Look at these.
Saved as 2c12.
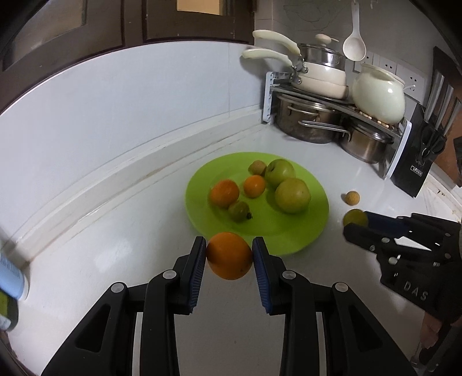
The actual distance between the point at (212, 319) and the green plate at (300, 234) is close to 5.8 inches.
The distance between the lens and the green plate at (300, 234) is 8.5 inches.
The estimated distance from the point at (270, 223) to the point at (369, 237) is 5.6 inches.
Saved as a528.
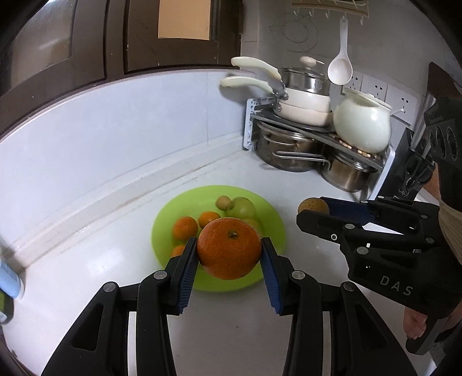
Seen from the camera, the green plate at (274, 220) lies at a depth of 12.1 inches.
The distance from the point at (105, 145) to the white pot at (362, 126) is 20.4 inches.
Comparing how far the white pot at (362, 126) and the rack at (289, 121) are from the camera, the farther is the rack.
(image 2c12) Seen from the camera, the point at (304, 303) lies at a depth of 2.1 inches.
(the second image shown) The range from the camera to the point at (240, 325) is 7.3 inches.
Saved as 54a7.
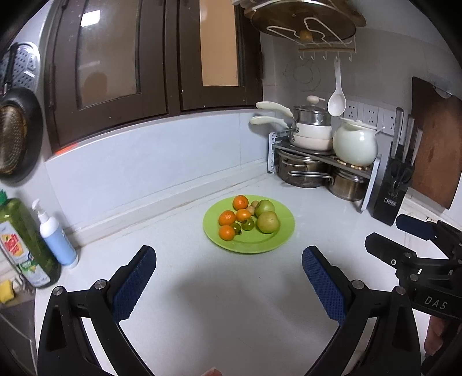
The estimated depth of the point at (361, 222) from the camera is 16.0 inches.
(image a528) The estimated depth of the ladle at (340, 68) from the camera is 11.9 inches.
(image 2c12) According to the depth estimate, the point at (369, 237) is 4.4 inches from the camera.
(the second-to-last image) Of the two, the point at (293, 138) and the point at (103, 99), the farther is the point at (293, 138).
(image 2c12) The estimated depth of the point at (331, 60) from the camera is 11.7 inches.
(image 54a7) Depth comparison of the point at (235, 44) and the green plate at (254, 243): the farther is the point at (235, 44).
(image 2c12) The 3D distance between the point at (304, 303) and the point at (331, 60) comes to 20.3 inches.
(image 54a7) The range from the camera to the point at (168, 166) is 18.6 inches.
